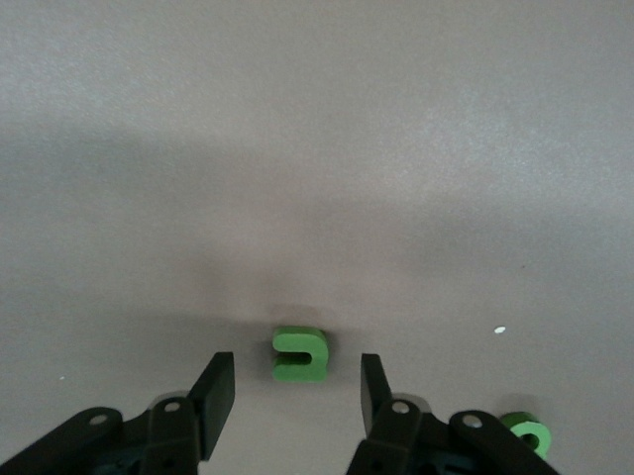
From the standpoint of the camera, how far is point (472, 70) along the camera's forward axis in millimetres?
154

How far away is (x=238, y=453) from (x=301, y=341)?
69 millimetres

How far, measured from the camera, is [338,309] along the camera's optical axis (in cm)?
17.1

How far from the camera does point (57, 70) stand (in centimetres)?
14.5

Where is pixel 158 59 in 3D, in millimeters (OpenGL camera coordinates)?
(-62, 70, -146)

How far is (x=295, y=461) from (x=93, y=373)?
4.03 inches

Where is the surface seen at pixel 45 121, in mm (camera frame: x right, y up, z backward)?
(-107, 47, -148)

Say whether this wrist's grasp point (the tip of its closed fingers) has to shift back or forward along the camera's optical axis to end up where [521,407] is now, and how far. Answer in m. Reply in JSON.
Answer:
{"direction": "forward", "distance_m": 0.022}

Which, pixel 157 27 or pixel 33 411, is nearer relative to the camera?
pixel 157 27

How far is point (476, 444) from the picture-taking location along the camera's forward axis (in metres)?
0.10

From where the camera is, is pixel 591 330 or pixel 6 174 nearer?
pixel 6 174

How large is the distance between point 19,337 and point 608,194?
265mm

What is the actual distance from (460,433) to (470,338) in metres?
0.08

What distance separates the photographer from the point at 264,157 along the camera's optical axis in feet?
0.51

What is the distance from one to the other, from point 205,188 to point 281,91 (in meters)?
0.05

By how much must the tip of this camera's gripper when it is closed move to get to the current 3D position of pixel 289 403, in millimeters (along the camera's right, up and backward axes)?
(-4, -13, -14)

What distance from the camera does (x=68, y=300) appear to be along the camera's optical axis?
0.534 feet

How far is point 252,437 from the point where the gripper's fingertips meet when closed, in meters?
0.04

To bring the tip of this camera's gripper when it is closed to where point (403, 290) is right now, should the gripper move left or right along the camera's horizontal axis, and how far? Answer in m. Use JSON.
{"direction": "right", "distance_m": 0.047}

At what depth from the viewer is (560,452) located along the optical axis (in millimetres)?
193

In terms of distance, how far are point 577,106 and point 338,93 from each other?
3.95 inches

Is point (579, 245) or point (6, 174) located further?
point (579, 245)

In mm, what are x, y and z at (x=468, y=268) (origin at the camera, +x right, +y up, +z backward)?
(66, -12, -171)

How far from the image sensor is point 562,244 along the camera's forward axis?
6.73 inches

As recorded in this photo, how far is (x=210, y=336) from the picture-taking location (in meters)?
0.17
